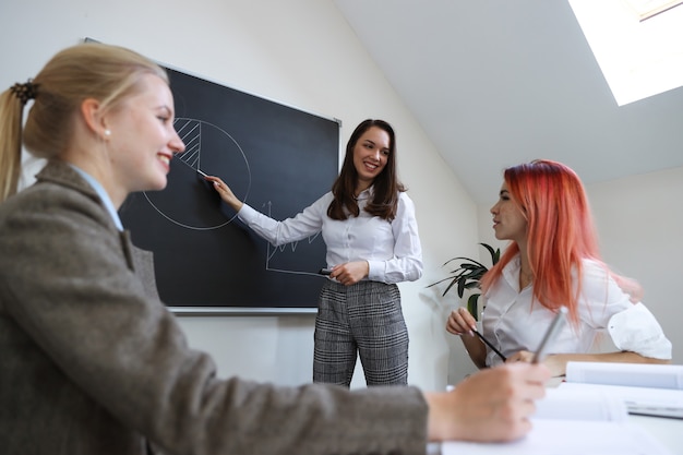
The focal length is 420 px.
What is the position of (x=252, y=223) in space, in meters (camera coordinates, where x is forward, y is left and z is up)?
(1.76, 0.37, 0.02)

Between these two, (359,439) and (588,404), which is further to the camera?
(588,404)

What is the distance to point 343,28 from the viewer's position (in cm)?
254

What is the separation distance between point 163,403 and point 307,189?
5.63ft

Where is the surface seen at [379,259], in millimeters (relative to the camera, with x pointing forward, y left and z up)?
(1719, -153, -129)

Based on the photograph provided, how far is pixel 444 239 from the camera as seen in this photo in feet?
9.39

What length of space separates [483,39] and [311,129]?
108 cm

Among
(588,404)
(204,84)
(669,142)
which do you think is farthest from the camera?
(669,142)

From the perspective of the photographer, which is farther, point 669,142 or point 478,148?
point 478,148

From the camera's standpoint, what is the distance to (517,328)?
1.29 m

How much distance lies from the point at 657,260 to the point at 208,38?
8.30ft

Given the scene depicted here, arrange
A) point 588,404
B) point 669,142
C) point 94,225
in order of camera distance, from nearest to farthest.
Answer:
point 94,225
point 588,404
point 669,142

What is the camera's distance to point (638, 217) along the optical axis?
2348mm

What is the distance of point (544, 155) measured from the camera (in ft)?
8.48

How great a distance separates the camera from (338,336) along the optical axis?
1644 mm

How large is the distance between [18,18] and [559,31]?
2330 mm

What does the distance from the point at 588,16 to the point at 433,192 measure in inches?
49.7

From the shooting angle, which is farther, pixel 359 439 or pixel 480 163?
pixel 480 163

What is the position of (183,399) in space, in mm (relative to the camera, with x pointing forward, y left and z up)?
(405, 152, -166)

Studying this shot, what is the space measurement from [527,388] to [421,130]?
101 inches

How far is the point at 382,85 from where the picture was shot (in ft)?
8.84

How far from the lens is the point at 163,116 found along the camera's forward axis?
2.60ft

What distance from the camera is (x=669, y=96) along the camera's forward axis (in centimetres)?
210
